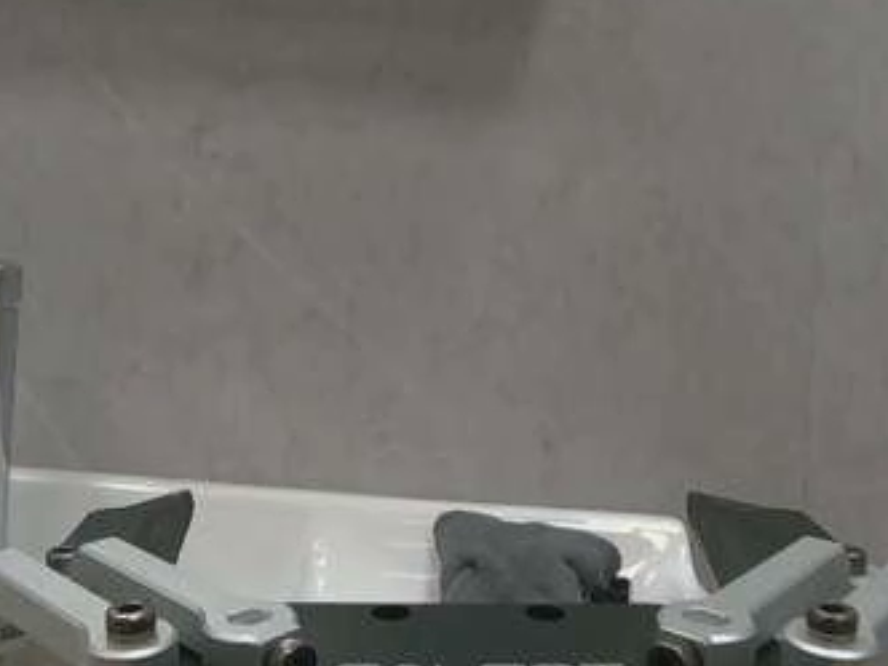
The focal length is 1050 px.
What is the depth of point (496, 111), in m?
0.655
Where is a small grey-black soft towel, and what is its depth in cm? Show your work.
Position in the image: (496, 560)
Opposite edges: (439, 557), (619, 557)
Size in the image = 619 - 439 = 180 px
Physical size: about 9.7 cm
Distance = focal length * physical size / size in the image = 1050 * 9.7 / 180 = 56.6 cm
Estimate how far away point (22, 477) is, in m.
0.631
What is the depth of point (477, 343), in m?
0.648
